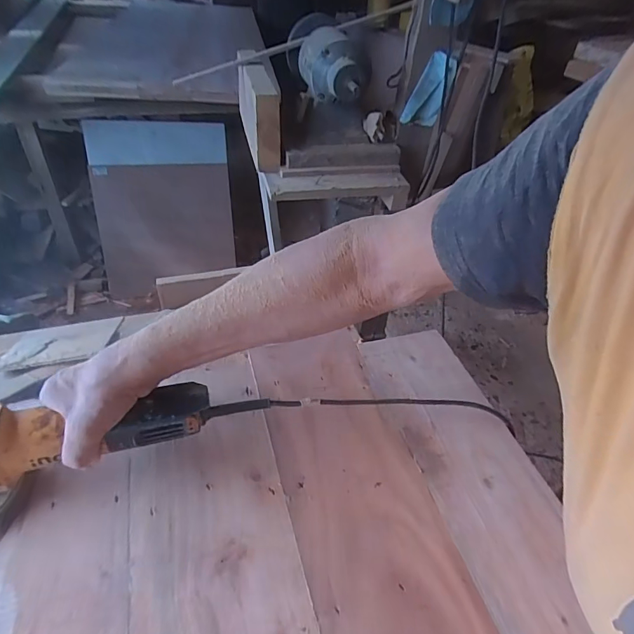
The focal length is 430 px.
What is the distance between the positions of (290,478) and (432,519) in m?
0.15

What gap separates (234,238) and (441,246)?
87.88 inches

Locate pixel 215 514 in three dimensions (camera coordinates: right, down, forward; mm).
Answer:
(-104, 202, 438)

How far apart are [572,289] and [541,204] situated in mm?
52

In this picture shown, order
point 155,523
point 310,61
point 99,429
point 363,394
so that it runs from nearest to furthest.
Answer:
1. point 99,429
2. point 155,523
3. point 363,394
4. point 310,61

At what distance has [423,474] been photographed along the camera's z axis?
48.7 cm

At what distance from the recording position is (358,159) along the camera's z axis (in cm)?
94.2

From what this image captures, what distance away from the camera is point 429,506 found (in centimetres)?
46.1

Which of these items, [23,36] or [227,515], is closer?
[227,515]

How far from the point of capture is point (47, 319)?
1.76 meters

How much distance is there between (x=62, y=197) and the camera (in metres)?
1.85

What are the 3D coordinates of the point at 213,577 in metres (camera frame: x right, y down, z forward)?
(-0.094, 0.238, 0.392)

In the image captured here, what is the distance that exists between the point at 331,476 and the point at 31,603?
0.953 ft

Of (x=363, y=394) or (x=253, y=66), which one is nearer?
(x=363, y=394)

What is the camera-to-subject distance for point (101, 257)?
2.08 meters

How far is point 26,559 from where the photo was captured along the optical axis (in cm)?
39.3

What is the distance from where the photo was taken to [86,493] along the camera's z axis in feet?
1.45

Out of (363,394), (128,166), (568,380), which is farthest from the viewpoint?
(128,166)

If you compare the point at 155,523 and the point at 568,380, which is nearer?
the point at 568,380

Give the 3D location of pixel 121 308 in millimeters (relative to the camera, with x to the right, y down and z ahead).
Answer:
(-878, -39, 1927)

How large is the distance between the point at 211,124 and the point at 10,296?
1.13m

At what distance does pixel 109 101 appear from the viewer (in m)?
1.58

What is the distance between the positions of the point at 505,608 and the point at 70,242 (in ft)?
7.08
